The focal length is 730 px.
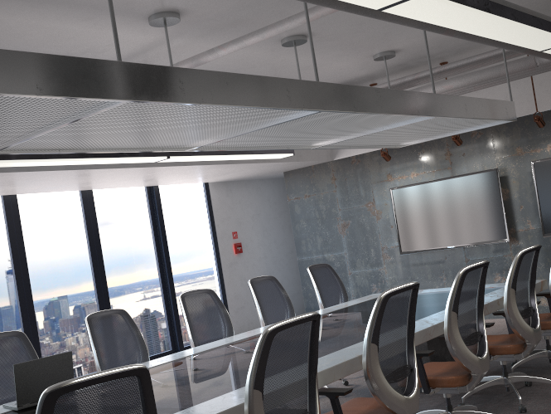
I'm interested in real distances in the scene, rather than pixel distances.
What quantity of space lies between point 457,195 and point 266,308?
3.90 metres

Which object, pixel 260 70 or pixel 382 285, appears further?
pixel 382 285

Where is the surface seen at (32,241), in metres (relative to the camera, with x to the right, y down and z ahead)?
(-3.08, 0.43, 9.32)

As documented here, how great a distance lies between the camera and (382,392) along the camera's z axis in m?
3.91

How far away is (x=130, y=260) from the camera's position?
10.4 meters

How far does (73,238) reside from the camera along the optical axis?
32.1ft

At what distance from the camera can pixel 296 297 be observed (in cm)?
1297

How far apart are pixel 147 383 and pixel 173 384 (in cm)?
180

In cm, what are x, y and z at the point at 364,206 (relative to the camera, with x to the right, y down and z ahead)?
(133, -1, 1089)

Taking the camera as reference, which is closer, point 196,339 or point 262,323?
point 196,339

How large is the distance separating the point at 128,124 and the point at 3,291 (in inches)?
212

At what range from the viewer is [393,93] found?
557 cm

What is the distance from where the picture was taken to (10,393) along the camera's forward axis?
197 inches

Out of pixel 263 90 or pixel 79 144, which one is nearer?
pixel 263 90

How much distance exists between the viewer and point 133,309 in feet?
34.0

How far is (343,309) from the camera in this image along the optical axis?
7.00m

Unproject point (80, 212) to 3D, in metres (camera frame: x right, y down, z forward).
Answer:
(-2.63, 0.08, 9.93)

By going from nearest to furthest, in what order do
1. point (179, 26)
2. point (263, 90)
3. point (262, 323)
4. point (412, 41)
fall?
1. point (263, 90)
2. point (179, 26)
3. point (262, 323)
4. point (412, 41)

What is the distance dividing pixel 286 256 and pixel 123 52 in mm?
6922

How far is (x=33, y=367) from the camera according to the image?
14.3ft

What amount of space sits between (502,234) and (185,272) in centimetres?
465

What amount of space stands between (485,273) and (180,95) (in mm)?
2375

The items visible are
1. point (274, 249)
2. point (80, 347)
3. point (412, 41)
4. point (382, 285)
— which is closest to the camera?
point (412, 41)
